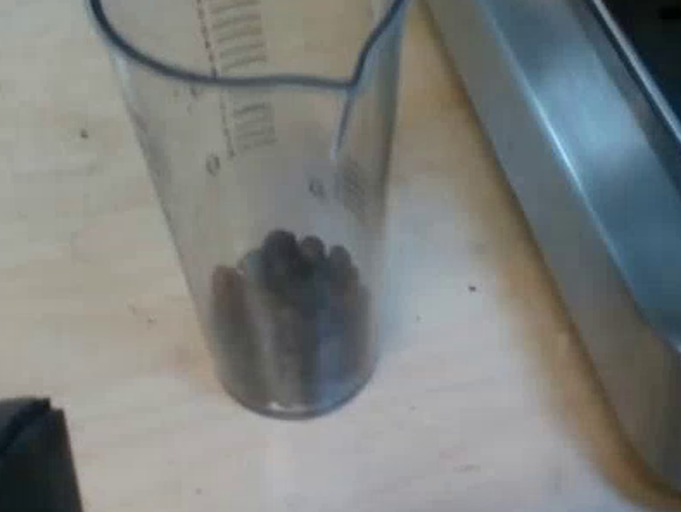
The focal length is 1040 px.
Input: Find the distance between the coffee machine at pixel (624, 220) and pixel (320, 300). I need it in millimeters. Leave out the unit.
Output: 65
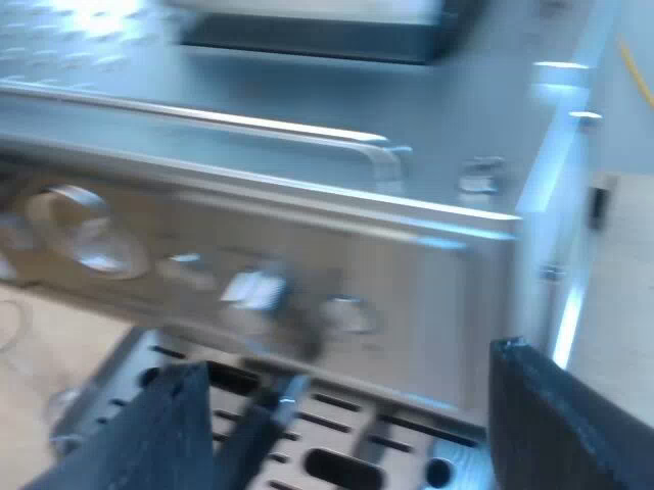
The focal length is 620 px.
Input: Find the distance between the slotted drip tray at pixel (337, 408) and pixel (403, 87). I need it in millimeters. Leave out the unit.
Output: 272
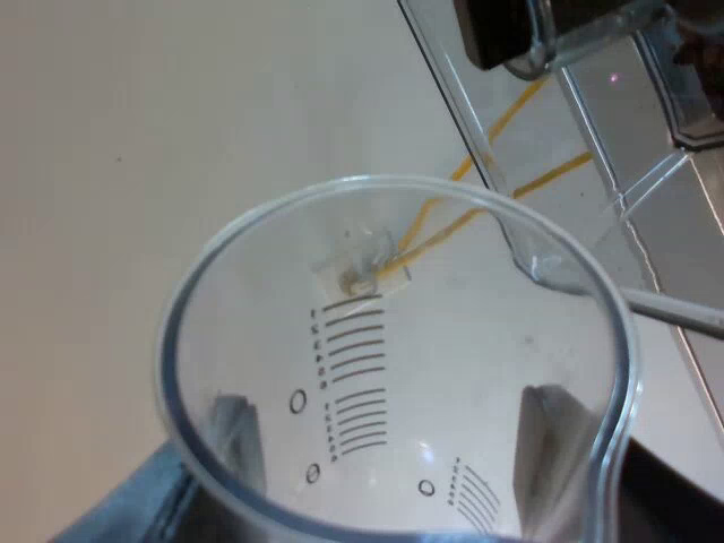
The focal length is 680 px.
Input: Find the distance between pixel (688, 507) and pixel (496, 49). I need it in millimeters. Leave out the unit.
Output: 83
